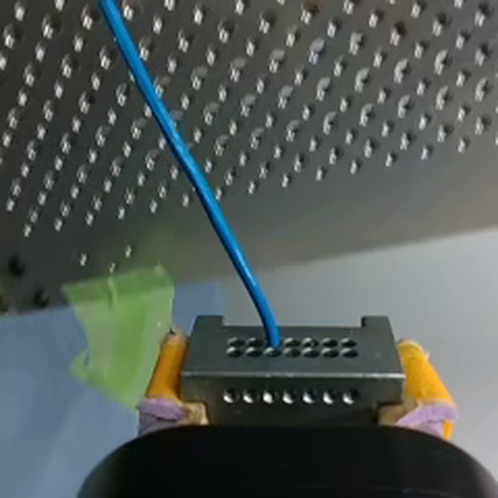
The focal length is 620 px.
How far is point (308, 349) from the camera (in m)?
0.121
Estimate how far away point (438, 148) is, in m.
0.350
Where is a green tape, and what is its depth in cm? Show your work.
Position in the image: (121, 303)
Opposite edges: (117, 277), (132, 404)
Apparent size = sqrt((132 - 117)^2 + (404 - 277)^2) = 128 px
Physical size: about 8.4 cm
Depth = focal length * physical size / apparent size = 620 * 8.4 / 128 = 40.7 cm
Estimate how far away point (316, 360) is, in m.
0.118
